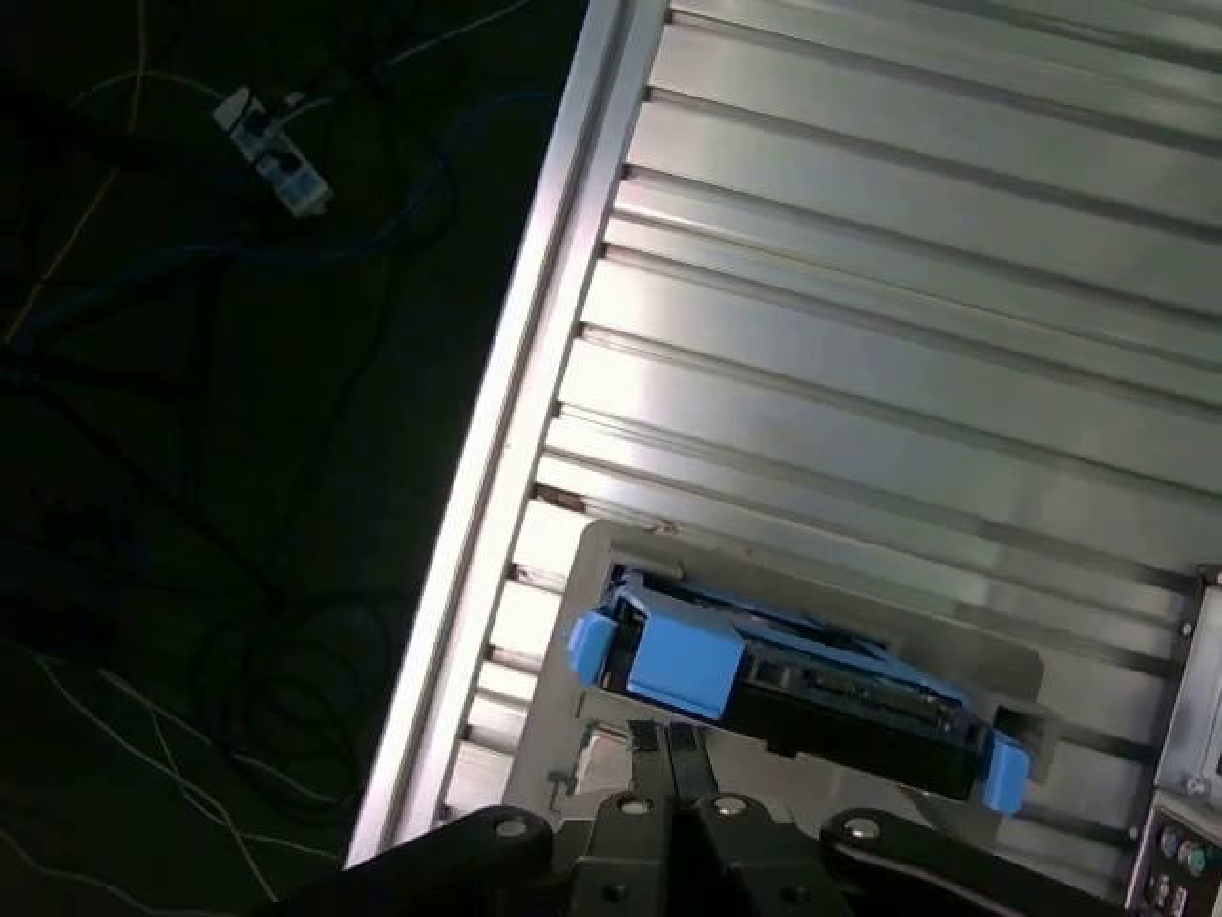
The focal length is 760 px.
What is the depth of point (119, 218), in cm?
121.8
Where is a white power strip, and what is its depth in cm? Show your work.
Position in the image: (281, 163)
Endpoints: (227, 100), (321, 212)
Size in the image = sqrt((321 - 227)**2 + (212 - 100)**2) = 146 px
Real size ~ 23.9 cm
Depth = focal length * real size / size in the image = 760 * 23.9 / 146 = 124.4 cm
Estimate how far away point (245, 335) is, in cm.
121.5
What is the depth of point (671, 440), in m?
0.36
